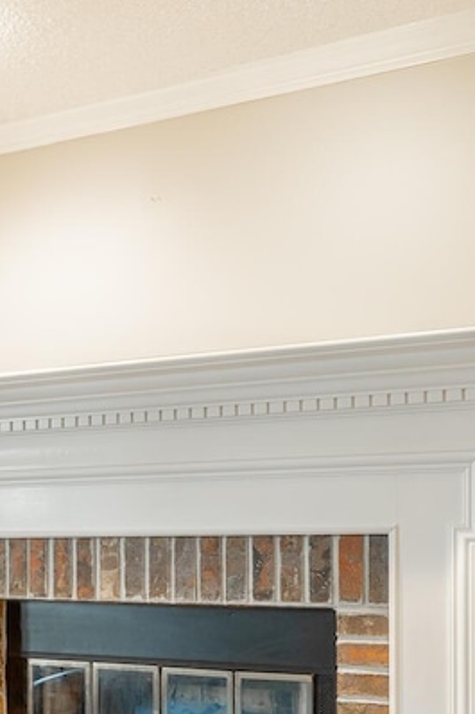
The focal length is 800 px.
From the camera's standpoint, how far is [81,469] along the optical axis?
6.93ft

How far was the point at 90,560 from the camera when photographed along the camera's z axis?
2144 millimetres

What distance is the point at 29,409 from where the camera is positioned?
2099mm

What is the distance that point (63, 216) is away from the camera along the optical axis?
250cm

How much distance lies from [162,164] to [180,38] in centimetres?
33

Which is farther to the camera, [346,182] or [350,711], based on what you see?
[346,182]

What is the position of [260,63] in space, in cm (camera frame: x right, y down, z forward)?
(5, -74, 235)

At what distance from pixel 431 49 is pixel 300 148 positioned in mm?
374

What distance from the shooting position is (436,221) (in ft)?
7.21

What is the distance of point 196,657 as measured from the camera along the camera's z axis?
210cm

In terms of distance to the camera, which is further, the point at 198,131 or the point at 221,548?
the point at 198,131

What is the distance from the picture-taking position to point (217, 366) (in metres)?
1.91

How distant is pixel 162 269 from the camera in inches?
93.4

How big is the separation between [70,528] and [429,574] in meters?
0.94

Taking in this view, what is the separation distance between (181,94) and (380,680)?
5.46 feet

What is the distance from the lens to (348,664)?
190 centimetres

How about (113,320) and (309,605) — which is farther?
(113,320)

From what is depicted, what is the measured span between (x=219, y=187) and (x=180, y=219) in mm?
137

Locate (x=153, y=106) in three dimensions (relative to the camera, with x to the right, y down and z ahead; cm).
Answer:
(-25, -68, 246)

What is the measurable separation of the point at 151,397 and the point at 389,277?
0.69 m

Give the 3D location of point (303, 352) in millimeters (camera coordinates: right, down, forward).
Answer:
(142, 4, 1840)
